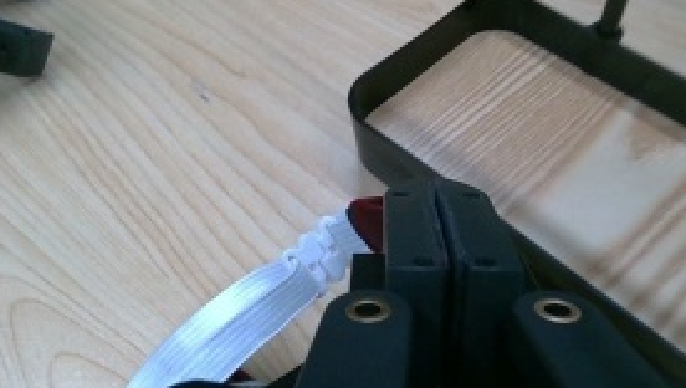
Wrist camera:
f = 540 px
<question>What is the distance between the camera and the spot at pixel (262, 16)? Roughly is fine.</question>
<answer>285 millimeters</answer>
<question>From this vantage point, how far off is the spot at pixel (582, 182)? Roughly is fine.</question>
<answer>193 millimeters</answer>
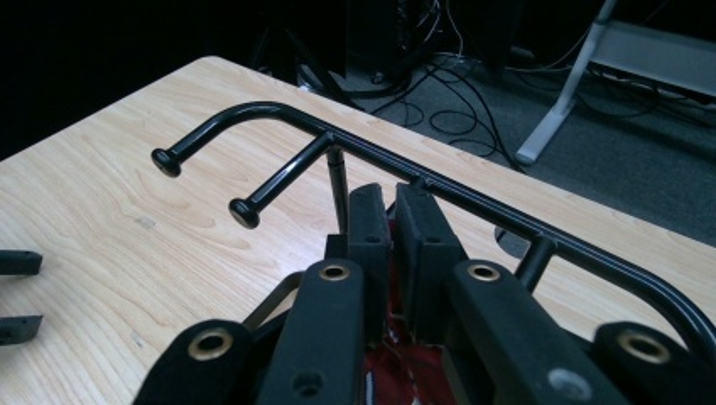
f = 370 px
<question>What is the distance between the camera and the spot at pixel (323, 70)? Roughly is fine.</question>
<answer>1423 millimeters</answer>
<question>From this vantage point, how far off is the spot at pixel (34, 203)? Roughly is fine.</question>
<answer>394 millimeters</answer>
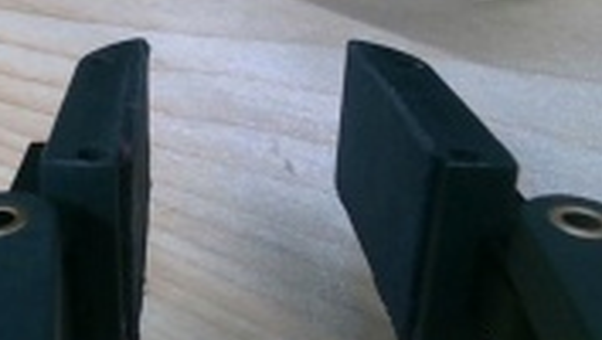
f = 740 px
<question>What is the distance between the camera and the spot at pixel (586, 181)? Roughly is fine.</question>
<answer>129 millimeters</answer>
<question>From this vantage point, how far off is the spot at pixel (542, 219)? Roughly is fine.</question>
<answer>73 millimeters</answer>
